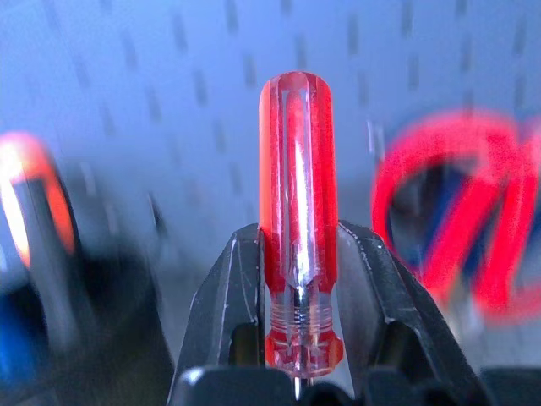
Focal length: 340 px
closer to camera: the spot at (85, 277) or the spot at (180, 272)? the spot at (85, 277)
closer to camera: the spot at (189, 91) or the spot at (292, 169)? the spot at (292, 169)
closer to camera: the spot at (375, 80) or the spot at (237, 201)? the spot at (375, 80)
Estimate the camera's range to the spot at (59, 310). I need it in millimeters. 144 millimeters
